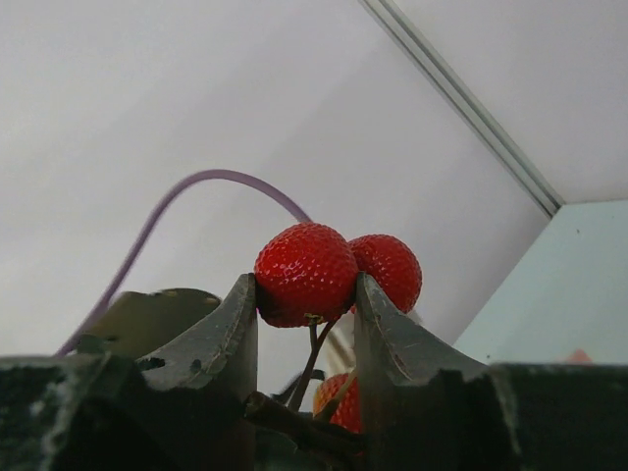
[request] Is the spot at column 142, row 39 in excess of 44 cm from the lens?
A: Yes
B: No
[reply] A
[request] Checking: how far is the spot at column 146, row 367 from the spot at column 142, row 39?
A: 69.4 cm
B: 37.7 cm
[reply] A
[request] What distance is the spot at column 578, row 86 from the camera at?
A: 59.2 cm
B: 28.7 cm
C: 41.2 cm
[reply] A
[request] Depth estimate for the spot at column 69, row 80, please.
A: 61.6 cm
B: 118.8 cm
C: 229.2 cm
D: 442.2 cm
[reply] A
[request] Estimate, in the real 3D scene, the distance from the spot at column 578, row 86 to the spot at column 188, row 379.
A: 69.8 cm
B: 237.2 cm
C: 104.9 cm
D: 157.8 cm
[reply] A
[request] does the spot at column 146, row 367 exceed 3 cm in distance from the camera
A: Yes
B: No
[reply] A
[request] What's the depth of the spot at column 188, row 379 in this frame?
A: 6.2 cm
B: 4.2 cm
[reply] A
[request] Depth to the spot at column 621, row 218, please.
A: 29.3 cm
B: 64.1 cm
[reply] B
